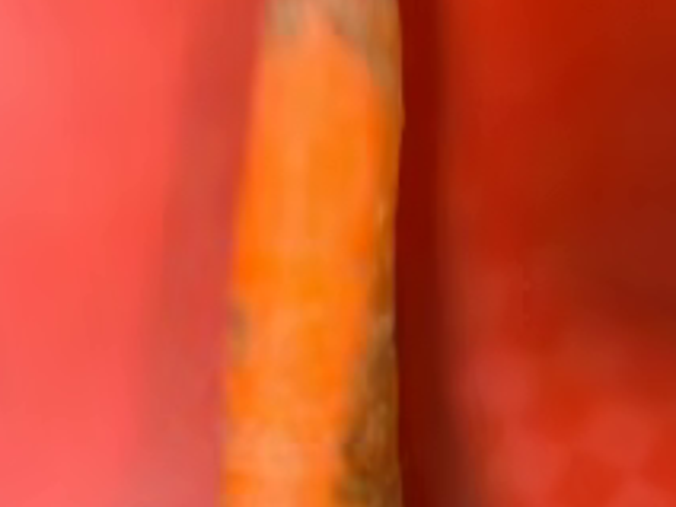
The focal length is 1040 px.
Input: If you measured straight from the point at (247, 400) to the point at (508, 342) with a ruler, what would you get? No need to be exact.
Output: 45 mm
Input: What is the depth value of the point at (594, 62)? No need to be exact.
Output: 154 mm
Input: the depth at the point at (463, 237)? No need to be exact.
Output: 166 mm
